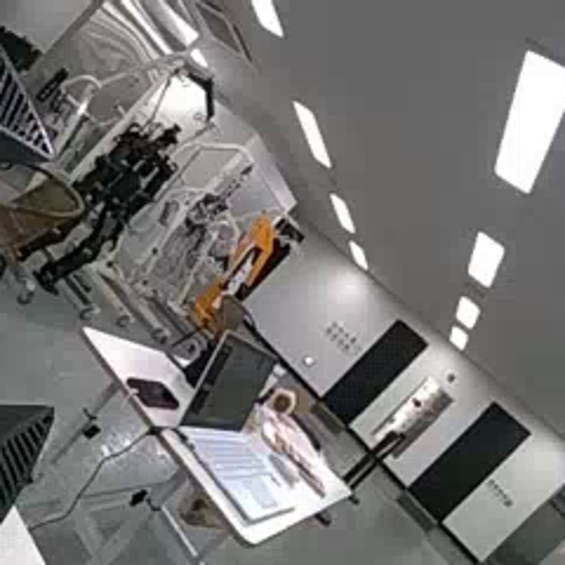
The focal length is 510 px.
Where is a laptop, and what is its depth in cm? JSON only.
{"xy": [231, 455], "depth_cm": 119.5}
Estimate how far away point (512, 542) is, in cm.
801.8
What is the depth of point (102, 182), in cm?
318.9
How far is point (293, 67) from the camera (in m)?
4.85
